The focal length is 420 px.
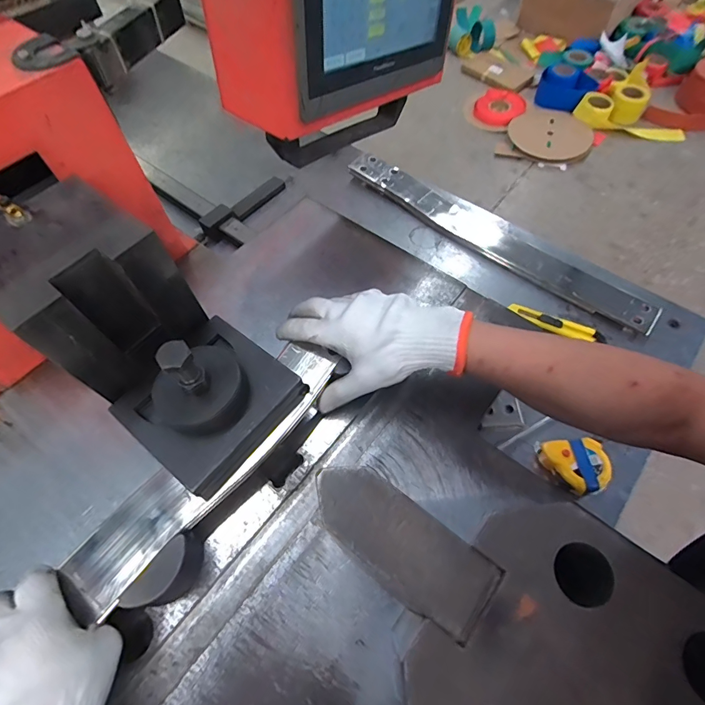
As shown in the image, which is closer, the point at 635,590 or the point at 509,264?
the point at 635,590

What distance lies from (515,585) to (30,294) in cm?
35.6

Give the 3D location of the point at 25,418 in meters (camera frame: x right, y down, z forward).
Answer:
(-0.330, 0.067, 0.438)

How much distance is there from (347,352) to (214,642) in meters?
0.26

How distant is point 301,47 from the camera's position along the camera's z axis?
0.32 m

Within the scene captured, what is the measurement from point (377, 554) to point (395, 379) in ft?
0.60

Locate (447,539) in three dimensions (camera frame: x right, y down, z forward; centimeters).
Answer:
(5.0, 9.8, 21.8)

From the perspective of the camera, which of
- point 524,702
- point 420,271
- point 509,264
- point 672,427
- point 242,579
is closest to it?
point 524,702

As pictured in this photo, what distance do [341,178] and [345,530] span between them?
2.413ft

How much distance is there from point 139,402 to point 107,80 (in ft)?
0.95

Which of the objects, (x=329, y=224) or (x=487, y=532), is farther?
(x=329, y=224)

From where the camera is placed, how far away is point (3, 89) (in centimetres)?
32.9

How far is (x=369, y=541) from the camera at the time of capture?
219 mm

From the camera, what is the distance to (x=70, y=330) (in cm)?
32.3

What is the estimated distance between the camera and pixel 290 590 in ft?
1.13

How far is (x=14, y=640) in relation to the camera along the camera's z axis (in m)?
0.28

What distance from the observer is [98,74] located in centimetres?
37.3

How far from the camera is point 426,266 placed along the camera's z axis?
50.9 cm

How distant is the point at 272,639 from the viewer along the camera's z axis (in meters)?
0.33

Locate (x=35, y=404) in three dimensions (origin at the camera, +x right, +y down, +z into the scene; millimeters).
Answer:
(-324, 54, 445)

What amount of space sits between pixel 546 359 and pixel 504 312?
136mm

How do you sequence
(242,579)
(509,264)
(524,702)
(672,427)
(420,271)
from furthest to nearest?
(509,264)
(420,271)
(242,579)
(672,427)
(524,702)

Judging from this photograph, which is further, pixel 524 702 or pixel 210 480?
pixel 210 480
